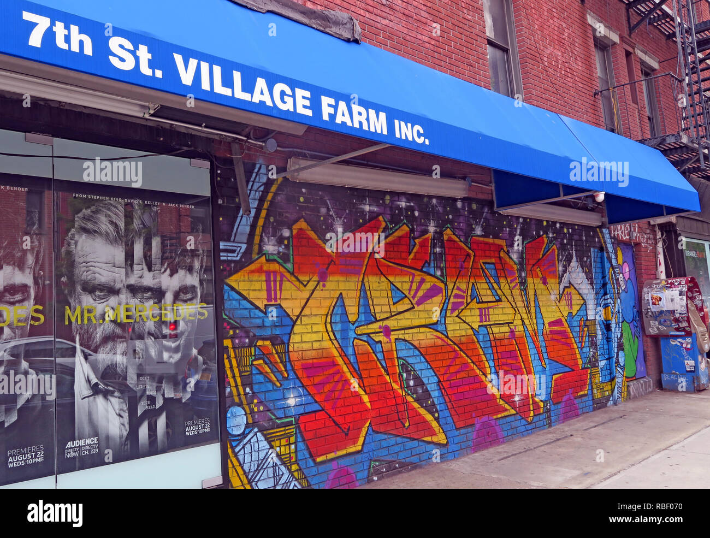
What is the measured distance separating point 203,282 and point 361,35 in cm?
335

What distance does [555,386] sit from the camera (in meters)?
7.97

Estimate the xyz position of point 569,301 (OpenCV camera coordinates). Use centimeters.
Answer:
(346, 52, 861)

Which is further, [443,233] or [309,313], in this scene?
[443,233]

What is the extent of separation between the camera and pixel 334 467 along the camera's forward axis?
5.12 m

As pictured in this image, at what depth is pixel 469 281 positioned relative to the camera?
6875mm

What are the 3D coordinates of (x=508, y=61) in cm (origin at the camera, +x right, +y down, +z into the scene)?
(243, -326, 844)

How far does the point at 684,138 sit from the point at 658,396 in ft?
15.6

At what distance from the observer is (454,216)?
6.78 meters

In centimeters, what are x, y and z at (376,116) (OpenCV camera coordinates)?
(16, -118, 414)

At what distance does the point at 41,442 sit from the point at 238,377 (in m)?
1.51

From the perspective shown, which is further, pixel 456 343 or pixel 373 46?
pixel 456 343

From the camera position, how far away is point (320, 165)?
5.06 metres

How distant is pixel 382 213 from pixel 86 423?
11.6 ft

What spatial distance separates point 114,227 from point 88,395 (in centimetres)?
123

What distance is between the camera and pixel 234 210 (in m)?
4.75

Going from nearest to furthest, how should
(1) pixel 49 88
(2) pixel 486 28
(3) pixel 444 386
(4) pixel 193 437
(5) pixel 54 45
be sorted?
(5) pixel 54 45 < (1) pixel 49 88 < (4) pixel 193 437 < (3) pixel 444 386 < (2) pixel 486 28

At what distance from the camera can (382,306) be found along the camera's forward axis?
5.82m

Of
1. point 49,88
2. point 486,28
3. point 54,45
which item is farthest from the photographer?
point 486,28

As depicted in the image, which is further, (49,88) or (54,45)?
(49,88)

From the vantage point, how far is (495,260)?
7297 mm

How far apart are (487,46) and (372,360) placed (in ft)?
17.6

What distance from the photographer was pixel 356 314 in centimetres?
557
